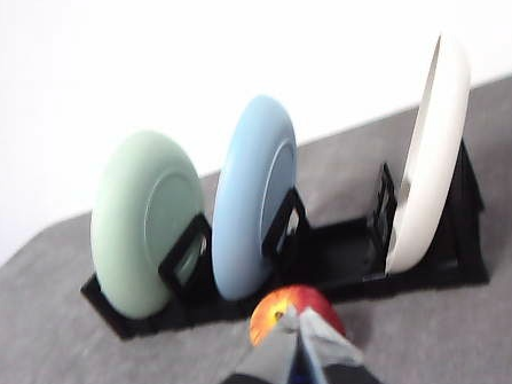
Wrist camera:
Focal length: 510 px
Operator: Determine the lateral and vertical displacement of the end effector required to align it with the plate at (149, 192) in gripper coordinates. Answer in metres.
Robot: 0.143m to the left and 0.077m down
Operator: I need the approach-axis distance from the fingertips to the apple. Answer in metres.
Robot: 0.230m
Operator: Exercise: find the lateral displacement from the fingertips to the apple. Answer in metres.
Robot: 0.003m to the right
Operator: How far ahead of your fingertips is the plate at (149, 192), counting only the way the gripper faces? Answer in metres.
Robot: 0.357m
